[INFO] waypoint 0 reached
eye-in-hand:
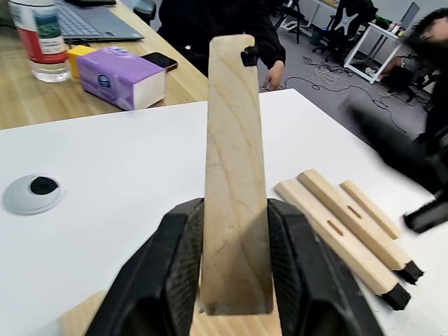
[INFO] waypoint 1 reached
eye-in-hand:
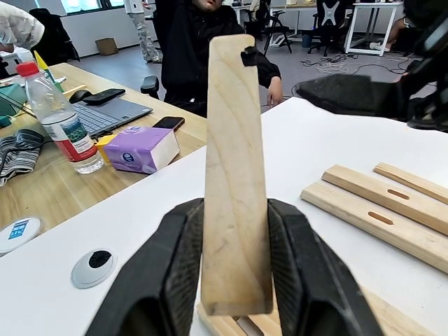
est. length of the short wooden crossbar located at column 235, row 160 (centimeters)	14
